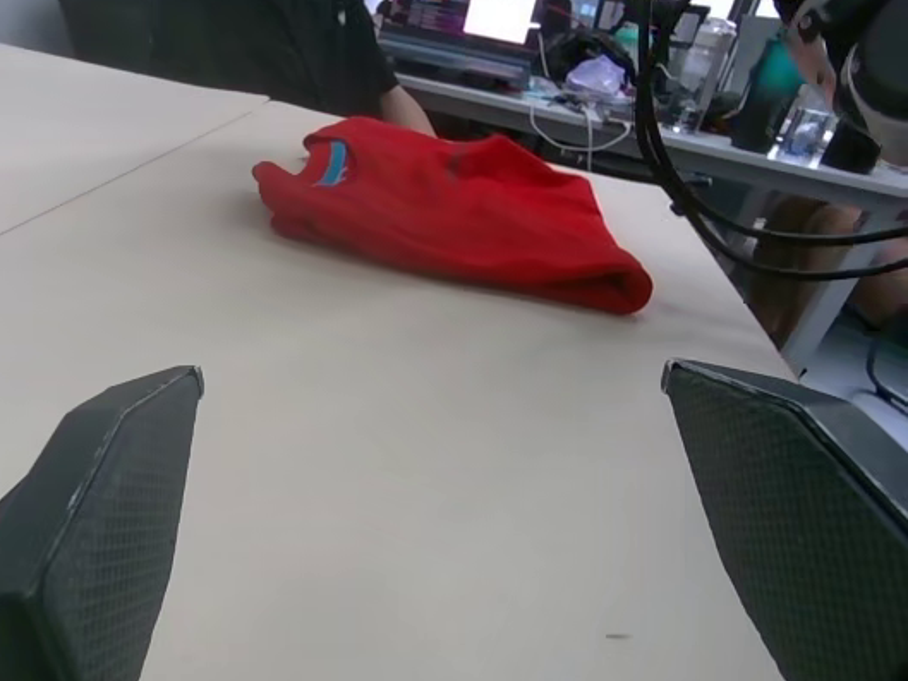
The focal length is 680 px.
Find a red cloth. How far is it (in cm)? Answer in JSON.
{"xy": [474, 211], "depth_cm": 39.6}
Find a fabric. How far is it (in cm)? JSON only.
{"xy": [277, 40], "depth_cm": 91.8}
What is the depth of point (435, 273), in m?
0.357
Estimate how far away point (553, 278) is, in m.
0.342
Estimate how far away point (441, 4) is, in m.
1.409
